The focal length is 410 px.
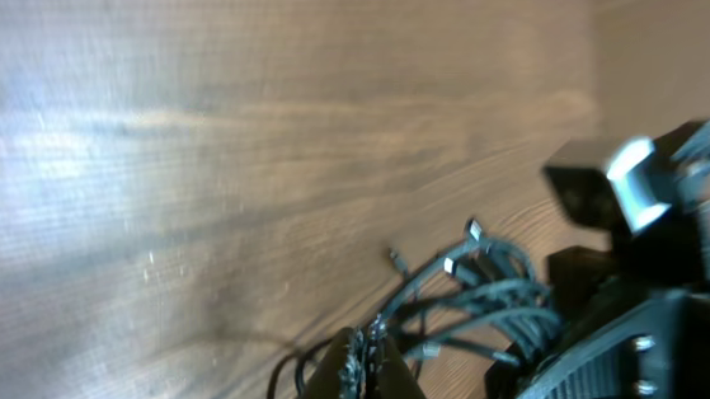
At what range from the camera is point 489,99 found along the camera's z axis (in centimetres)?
52.3

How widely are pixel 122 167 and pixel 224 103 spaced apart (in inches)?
2.97

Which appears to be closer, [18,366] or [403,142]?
[18,366]

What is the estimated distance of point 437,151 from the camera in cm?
44.0

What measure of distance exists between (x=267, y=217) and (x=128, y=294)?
0.098 m

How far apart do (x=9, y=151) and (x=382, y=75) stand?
0.918 feet

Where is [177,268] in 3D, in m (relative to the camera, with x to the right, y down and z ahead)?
(-0.107, 0.042, 0.251)

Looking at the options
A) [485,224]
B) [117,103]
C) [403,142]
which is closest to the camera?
[117,103]

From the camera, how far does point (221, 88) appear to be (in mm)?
274

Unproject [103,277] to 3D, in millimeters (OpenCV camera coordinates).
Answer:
(-135, 42, 224)

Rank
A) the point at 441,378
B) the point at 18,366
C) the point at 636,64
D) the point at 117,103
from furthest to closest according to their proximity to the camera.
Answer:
1. the point at 636,64
2. the point at 441,378
3. the point at 117,103
4. the point at 18,366

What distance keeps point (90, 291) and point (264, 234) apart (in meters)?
0.108

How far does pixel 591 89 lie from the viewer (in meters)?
0.810

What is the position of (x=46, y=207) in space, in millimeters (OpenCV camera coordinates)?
(-153, 4, 208)

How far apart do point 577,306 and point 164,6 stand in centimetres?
28.0

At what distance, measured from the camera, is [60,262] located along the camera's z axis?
211mm

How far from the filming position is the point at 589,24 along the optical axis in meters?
0.812

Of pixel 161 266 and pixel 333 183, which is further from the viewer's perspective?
pixel 333 183

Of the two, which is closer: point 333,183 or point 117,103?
point 117,103

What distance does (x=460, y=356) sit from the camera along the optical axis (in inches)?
18.18

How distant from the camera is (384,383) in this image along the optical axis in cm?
6.7

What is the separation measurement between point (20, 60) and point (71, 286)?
4.46 inches

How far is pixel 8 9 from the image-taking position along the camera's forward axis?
0.658ft
